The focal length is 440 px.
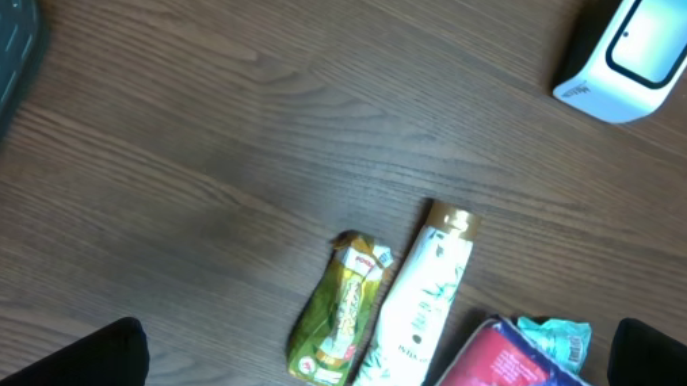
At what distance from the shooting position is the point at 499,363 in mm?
387

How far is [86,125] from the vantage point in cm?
39.5

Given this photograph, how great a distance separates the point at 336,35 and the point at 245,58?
0.287ft

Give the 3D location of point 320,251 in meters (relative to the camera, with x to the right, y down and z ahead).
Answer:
(-0.021, 0.056, 0.425)

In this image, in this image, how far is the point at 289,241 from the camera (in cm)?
42.1

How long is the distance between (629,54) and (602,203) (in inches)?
6.33

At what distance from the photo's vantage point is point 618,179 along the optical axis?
46.2cm

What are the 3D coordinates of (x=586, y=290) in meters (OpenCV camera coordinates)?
(0.264, 0.106, 0.462)

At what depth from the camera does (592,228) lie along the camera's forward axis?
0.460m

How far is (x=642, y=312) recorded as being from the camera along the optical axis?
47.2 centimetres

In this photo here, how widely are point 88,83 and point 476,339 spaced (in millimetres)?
418

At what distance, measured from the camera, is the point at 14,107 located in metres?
0.385

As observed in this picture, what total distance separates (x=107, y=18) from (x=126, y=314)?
0.263 metres

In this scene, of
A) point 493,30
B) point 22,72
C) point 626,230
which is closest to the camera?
point 22,72

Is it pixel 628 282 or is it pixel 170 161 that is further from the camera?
pixel 628 282

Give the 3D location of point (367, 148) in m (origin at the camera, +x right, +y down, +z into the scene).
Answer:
(0.024, -0.043, 0.426)

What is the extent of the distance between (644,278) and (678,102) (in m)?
0.202

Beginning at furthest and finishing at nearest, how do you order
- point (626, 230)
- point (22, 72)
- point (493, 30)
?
point (626, 230), point (493, 30), point (22, 72)

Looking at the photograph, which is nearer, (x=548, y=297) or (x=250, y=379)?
(x=250, y=379)

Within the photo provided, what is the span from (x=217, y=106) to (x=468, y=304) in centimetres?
31.2

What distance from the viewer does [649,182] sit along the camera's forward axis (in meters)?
0.467

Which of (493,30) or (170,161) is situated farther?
(493,30)

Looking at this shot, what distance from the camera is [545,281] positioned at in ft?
1.495
